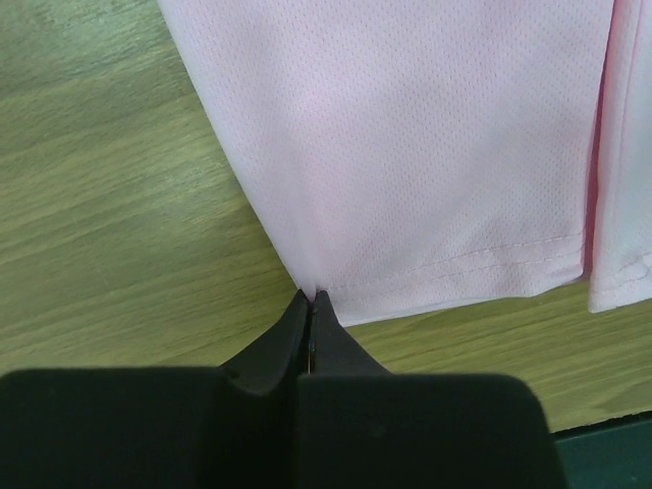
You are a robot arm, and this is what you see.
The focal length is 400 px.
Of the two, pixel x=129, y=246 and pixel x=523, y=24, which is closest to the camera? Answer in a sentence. The nearer one is pixel x=523, y=24.
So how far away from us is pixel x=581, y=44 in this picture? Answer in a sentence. The camera is 0.105 metres from pixel x=581, y=44.
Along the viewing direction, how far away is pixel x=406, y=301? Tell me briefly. Looks like 0.147 metres.
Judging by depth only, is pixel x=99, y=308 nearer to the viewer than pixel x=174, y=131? No.
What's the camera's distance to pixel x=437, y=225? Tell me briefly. Looks like 0.131 metres.
